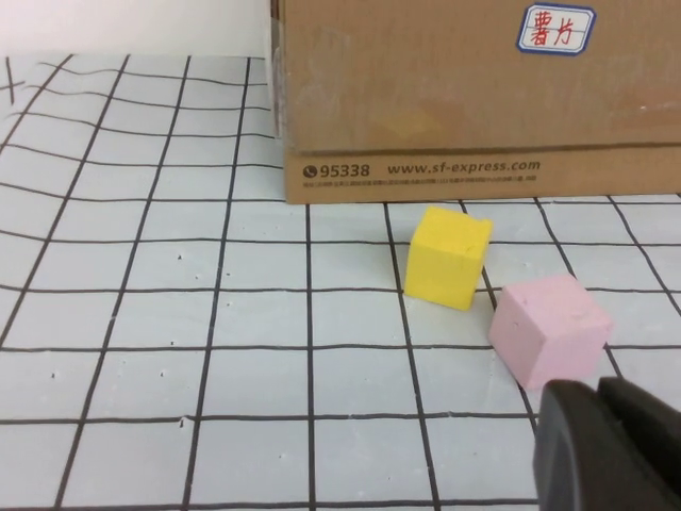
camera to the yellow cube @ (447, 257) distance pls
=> Roughly 30.6 centimeters from the viewpoint.
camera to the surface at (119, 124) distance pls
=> Roughly 45.1 centimeters from the viewpoint.
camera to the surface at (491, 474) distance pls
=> Roughly 25.8 centimeters from the viewpoint.
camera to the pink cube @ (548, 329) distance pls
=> Roughly 27.0 centimeters from the viewpoint.
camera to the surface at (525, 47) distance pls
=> Roughly 32.8 centimeters from the viewpoint.
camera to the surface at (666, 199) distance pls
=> Roughly 40.5 centimeters from the viewpoint.
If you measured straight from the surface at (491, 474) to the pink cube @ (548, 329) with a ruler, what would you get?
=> Estimated: 6.4 centimeters.
